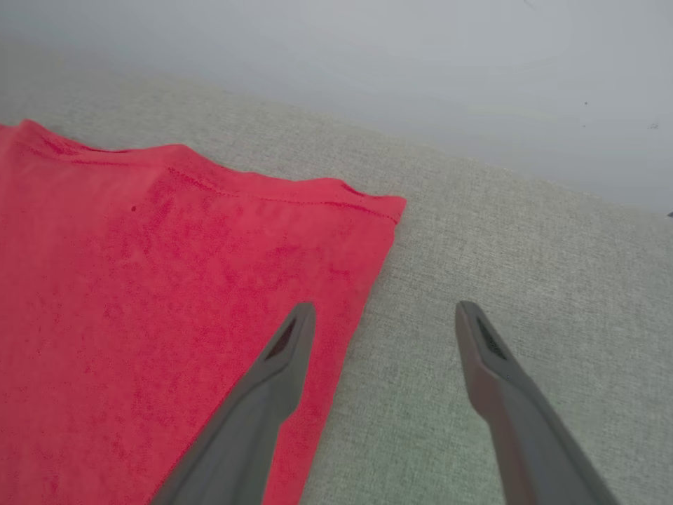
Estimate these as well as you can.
If I drew a straight line from the pale wall at (420,70) to the spot at (62,285), how long would it be? Answer in inches.

It's about 12.1 inches.

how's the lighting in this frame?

soft and even, slightly dim

Give me the range from the camera to the spot at (52,65). Answer in inches.

It's roughly 10.5 inches from the lens.

which one is more distant the pale wall at (420,70) or the spot at (669,355)

The pale wall at (420,70), I'd say.

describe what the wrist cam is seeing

Two dark gripper fingers reach in from the bottom over a red cloth with a stitched hem, lying on a grey-green textured surface with a pale, plain area behind it.

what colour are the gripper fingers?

They're dark grey.

